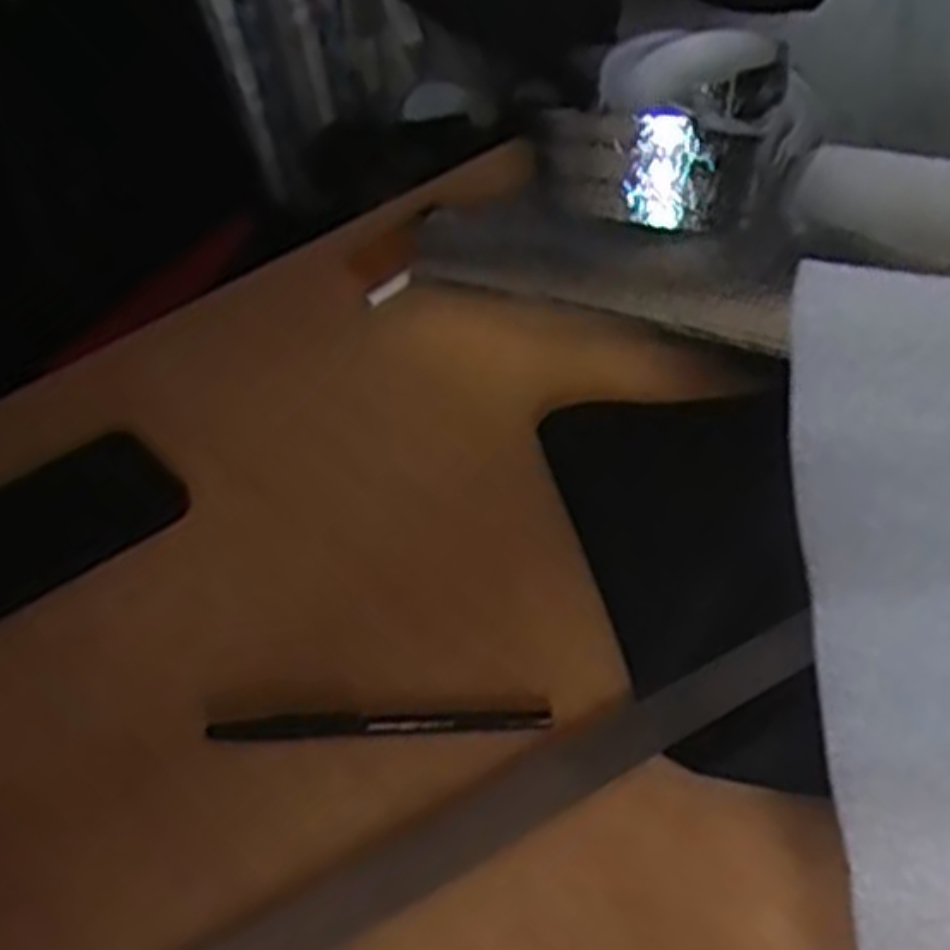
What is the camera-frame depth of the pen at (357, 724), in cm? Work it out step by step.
Opposite edges: (205, 731), (552, 715)
Real span across the view ~ 14.9 cm
Span in the image = sqrt((552 - 205)**2 + (731 - 715)**2) = 347 px
Focal length ~ 1220 px
Distance = focal length * real span / span in the image = 1220 * 14.9 / 347 = 52.4 cm
